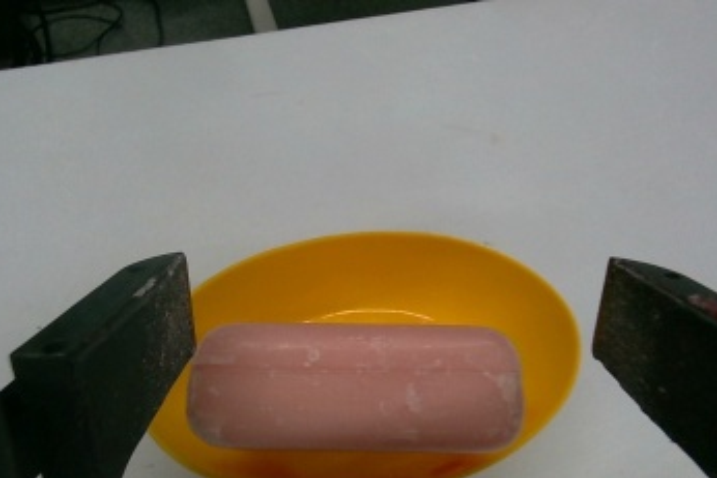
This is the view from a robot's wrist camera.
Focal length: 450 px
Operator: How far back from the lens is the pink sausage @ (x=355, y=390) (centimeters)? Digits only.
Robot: 10.0
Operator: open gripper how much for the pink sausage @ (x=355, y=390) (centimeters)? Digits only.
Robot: 2.8
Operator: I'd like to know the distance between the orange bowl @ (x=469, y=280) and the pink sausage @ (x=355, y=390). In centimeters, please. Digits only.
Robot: 7.0
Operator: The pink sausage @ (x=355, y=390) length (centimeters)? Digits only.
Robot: 7.4
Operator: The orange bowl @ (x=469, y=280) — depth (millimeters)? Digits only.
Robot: 154
